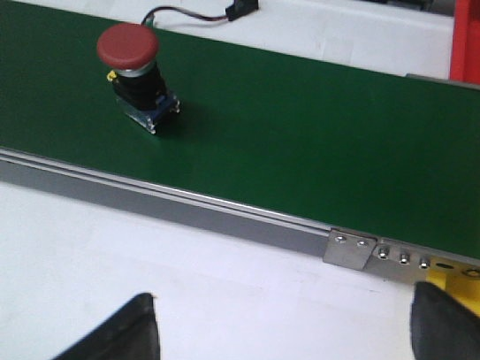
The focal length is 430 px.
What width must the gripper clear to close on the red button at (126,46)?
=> 3.7cm
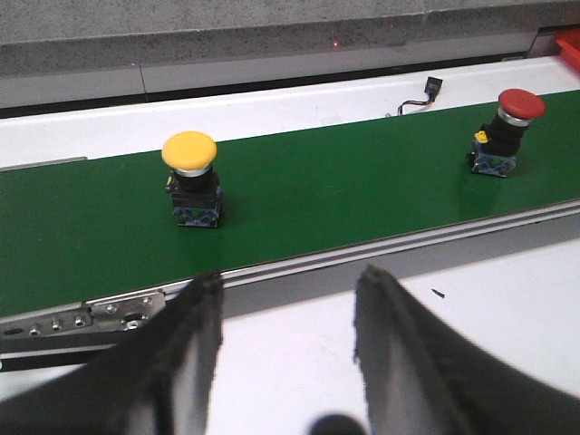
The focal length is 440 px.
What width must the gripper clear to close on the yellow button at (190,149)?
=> 3.6cm
